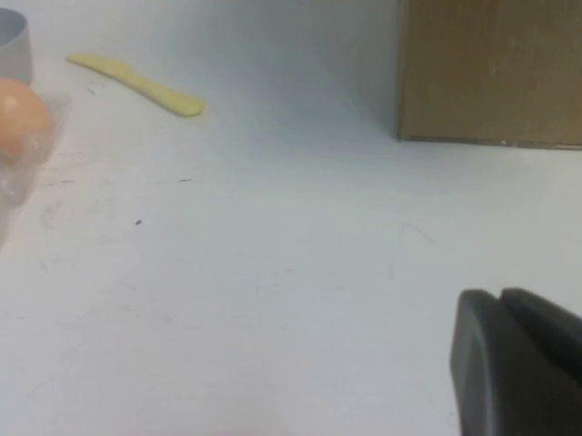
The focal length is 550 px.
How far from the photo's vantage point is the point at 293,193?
0.347 meters

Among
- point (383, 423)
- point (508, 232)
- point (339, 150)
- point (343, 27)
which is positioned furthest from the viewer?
point (343, 27)

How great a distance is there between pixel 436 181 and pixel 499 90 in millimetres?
68

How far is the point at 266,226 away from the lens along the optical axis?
1.067 feet

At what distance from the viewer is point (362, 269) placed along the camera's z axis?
0.296m

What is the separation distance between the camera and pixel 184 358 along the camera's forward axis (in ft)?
0.853

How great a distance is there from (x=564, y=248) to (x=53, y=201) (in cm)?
30.5

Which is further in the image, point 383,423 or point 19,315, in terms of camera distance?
point 19,315

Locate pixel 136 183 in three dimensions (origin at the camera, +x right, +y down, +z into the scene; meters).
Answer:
(-0.097, -0.027, 0.363)

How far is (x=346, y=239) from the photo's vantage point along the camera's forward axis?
1.030 feet

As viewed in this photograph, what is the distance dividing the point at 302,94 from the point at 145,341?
0.248 m

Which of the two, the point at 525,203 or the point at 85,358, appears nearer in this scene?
the point at 85,358

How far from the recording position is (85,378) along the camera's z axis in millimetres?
255

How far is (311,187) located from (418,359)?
0.137m

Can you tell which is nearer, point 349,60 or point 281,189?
point 281,189

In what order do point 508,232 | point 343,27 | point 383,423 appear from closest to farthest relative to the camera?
point 383,423
point 508,232
point 343,27

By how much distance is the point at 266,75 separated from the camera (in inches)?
18.34

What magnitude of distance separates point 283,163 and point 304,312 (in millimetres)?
128

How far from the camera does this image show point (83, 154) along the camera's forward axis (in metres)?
0.391

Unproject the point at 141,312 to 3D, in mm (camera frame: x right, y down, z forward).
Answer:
(-73, 45, 282)

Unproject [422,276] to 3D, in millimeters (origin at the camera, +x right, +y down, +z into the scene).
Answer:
(73, 28, 290)

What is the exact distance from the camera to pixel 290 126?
405 millimetres

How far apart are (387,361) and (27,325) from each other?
0.179m
